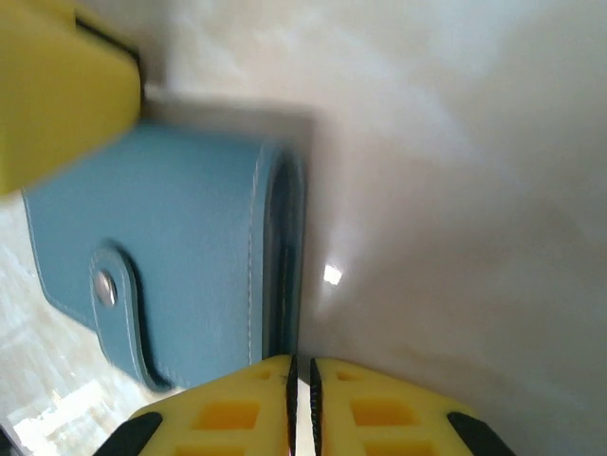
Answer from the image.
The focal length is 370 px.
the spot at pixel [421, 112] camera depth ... 6 centimetres.
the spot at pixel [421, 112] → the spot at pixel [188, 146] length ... 5 centimetres.
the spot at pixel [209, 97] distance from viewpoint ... 9 centimetres.
